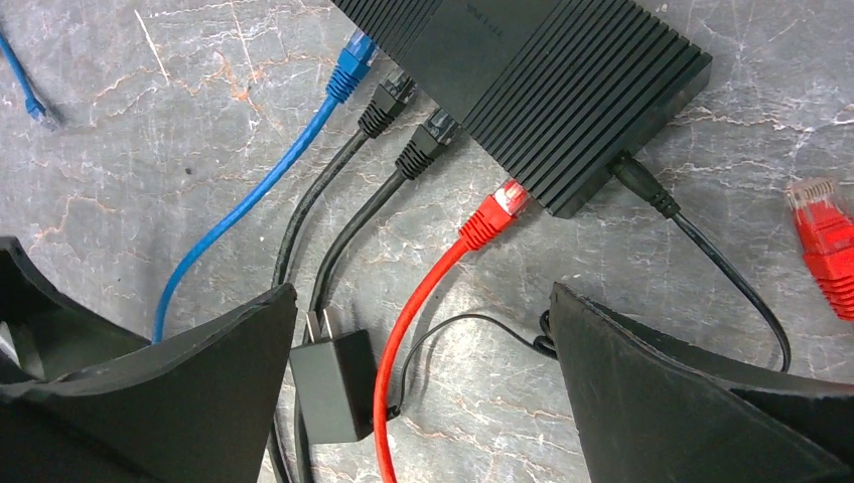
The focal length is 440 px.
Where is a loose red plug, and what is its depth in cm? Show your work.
Location: (826, 236)
Opposite edges: (813, 179), (848, 321)
Size in pixels = sqrt((848 - 813)^2 + (321 - 179)^2) = 146 px
Actual size: about 4.4 cm
Distance from the camera = focal length * actual size / size in pixels = 440 * 4.4 / 146 = 13.3 cm
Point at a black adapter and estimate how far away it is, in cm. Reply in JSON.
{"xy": [328, 383], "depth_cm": 20.6}
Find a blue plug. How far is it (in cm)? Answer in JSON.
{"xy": [353, 56], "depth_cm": 19.8}
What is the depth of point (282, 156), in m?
0.25
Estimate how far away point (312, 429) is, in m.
0.21
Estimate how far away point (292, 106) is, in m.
0.24
